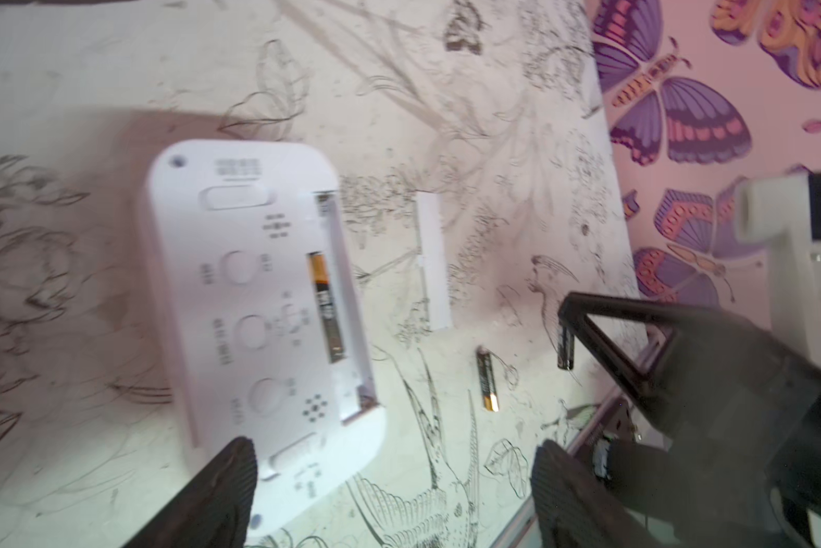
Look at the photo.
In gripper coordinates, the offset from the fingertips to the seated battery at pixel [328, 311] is 1.1 inches to the left, 0.1 inches up and 2.4 inches forward.
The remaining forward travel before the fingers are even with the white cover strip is 6.6 inches.
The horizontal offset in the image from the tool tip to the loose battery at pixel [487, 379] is 2.9 inches to the right.
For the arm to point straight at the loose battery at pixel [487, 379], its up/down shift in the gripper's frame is 4.7 inches down.
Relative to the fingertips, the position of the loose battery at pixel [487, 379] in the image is higher.
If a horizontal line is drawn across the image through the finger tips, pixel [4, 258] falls above it.
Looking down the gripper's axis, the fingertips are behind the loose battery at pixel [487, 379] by 5.9 inches.
